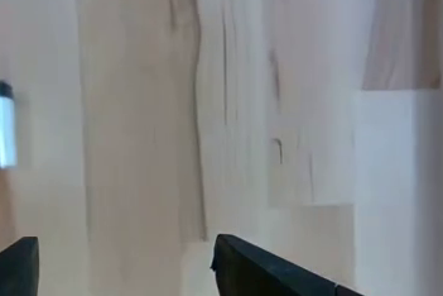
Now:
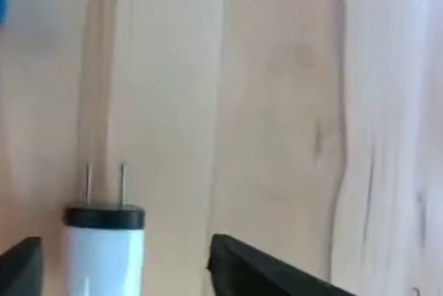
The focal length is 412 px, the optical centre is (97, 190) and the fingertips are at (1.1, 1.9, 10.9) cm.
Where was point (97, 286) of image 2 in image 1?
out of view
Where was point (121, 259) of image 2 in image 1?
out of view
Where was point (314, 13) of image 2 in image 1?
out of view
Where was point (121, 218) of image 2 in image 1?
out of view
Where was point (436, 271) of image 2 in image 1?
[293, 121]
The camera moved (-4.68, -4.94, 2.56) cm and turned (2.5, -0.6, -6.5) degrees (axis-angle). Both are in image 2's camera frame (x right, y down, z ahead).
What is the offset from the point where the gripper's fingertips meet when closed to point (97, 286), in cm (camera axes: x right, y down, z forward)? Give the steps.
Match in image 1: out of view, so can't triangulate
Estimated depth ≈ 14.2 cm
Right of the camera = (x - centre x) * depth / focal length = (97 - 97) * 14.2 / 412 = 0.0 cm
Down from the camera = (y - centre y) * depth / focal length = (286 - 190) * 14.2 / 412 = 3.3 cm
From the fingertips = (right, down, depth) - fingertips = (0.0, 3.3, 14.2) - (1.1, 1.9, 10.9) = (-1.1, 1.4, 3.3) cm
Is that point where the fingertips would close? no
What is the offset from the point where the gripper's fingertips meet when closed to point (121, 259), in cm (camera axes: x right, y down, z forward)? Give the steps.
Match in image 1: out of view, so can't triangulate
Estimated depth ≈ 14.3 cm
Right of the camera = (x - centre x) * depth / focal length = (121 - 97) * 14.3 / 412 = 0.8 cm
Down from the camera = (y - centre y) * depth / focal length = (259 - 190) * 14.3 / 412 = 2.4 cm
From the fingertips = (right, down, depth) - fingertips = (0.8, 2.4, 14.3) - (1.1, 1.9, 10.9) = (-0.3, 0.5, 3.4) cm
Is that point where the fingertips would close? no
